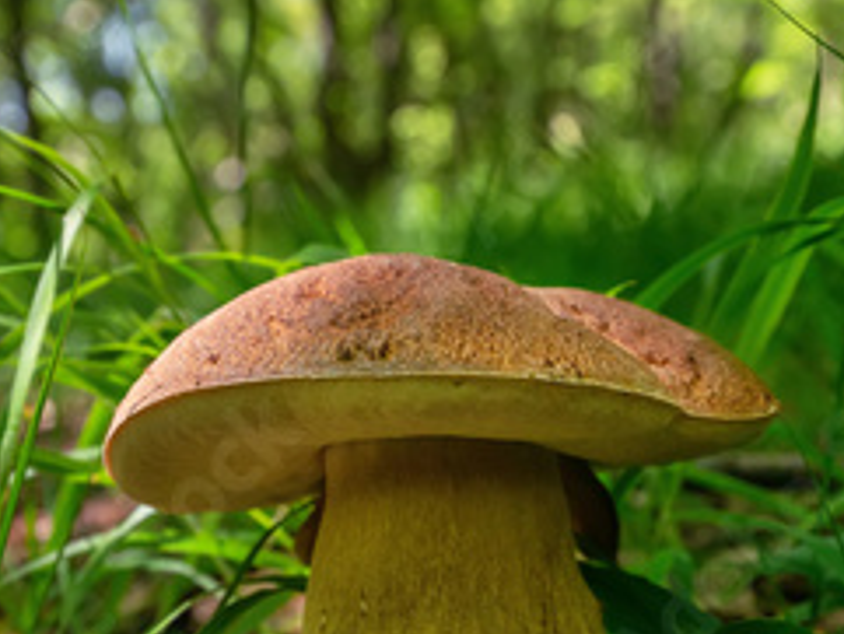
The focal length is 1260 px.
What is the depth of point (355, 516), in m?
0.275
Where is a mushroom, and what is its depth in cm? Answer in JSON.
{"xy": [443, 544], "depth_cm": 26.9}
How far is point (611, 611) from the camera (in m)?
0.281
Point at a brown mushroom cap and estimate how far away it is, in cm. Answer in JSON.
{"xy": [414, 383], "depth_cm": 22.2}
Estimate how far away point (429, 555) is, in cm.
26.9
